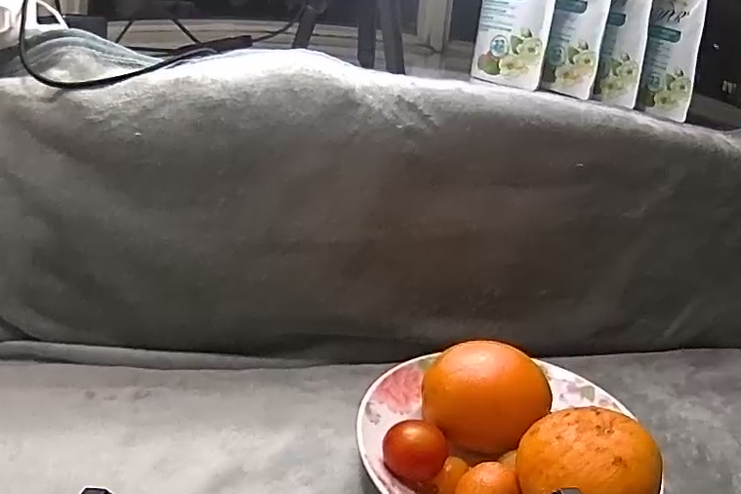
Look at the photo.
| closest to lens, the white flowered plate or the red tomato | the red tomato |
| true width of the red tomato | 34 mm |
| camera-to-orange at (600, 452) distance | 250 mm |
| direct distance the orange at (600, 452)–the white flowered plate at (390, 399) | 136 mm |
